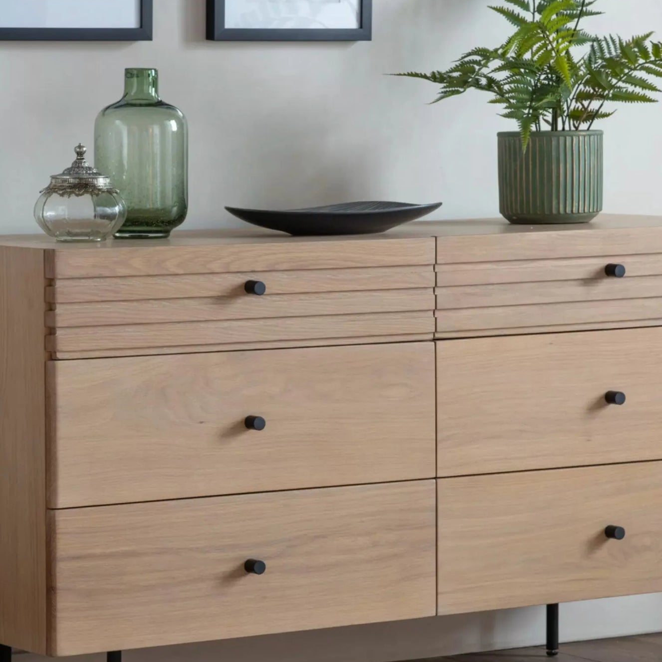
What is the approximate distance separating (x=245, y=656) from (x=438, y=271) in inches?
38.0

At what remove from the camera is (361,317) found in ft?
14.0

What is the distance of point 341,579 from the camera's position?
169 inches

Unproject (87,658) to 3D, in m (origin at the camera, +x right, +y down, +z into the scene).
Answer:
(-0.42, 0.56, 4.73)

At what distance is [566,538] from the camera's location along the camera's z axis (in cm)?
455

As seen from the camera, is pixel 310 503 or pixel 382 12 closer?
pixel 310 503

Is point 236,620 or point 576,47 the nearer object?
point 236,620

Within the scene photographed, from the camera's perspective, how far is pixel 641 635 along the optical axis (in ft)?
18.0

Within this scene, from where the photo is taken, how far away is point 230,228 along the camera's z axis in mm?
4823

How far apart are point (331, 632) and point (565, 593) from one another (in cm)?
62

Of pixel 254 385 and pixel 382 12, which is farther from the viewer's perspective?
pixel 382 12

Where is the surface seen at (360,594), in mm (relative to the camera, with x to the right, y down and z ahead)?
(47, 413, 4319)

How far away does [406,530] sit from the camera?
14.3ft

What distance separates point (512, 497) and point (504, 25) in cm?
109

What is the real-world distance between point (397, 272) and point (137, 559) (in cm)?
62

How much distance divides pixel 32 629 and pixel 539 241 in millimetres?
1043

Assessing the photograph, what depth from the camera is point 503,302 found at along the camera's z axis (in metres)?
4.41

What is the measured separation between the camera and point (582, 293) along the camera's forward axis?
14.8ft

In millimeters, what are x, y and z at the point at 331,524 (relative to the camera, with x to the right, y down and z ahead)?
(1, 299, 4261)

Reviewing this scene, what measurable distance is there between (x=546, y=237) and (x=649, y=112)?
1.04 m

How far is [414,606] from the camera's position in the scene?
4392 millimetres
